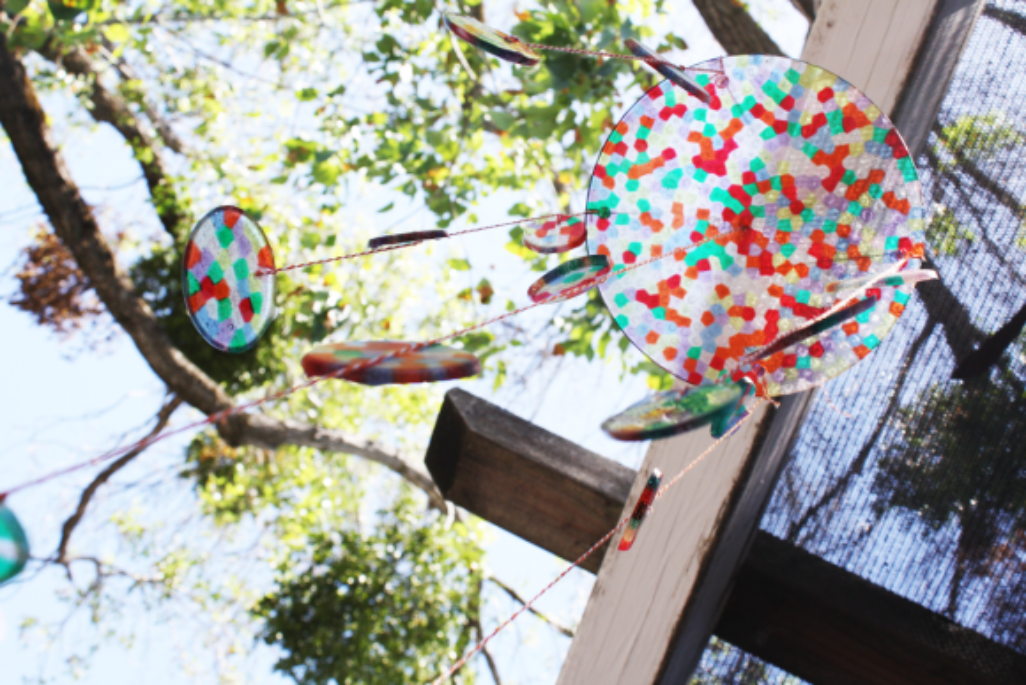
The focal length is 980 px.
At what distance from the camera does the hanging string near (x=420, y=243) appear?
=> Somewhere near 645 millimeters.
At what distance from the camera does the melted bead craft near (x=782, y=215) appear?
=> Somewhere near 712 millimeters.
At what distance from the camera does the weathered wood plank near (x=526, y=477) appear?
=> Somewhere near 1012 millimeters.
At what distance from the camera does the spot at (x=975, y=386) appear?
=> Somewhere near 827 millimeters.
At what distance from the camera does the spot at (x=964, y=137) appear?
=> Somewhere near 836 millimeters.
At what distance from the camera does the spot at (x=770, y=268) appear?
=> Somewhere near 721 millimeters.
